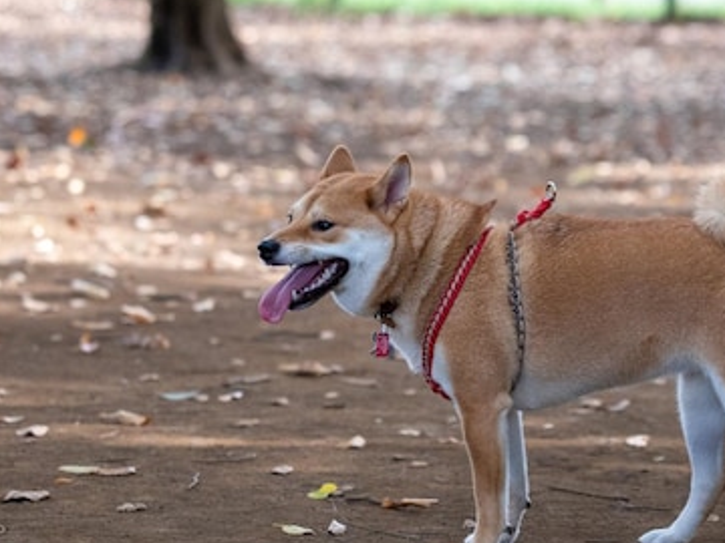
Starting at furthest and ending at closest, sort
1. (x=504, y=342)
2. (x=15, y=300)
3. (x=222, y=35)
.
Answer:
(x=222, y=35) > (x=15, y=300) > (x=504, y=342)

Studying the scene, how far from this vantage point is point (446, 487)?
10.6m

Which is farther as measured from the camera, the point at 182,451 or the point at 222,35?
the point at 222,35

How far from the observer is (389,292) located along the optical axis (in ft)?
30.4

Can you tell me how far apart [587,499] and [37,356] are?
3.72 m

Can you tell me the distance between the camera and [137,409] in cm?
1219

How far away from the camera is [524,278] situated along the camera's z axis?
923cm

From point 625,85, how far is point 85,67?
4969mm

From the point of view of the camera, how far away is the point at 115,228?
720 inches

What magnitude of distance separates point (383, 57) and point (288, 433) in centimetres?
2012

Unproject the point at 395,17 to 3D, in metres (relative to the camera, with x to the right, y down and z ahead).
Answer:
(0.40, -3.10, 38.12)

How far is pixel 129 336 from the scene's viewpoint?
14130 millimetres

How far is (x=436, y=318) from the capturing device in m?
9.14

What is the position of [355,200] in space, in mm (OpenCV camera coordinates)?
(-21, -210, 9200)

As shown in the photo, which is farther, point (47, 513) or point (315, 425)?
point (315, 425)

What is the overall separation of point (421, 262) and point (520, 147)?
547 inches

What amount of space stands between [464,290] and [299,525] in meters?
1.11

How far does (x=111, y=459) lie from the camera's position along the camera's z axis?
1104 centimetres

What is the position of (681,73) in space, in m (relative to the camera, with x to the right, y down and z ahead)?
(3.00, -1.86, 29.44)

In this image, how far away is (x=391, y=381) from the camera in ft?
42.9

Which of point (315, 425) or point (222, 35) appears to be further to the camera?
point (222, 35)

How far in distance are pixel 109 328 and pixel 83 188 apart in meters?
6.01

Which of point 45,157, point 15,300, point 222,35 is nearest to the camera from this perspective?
point 15,300
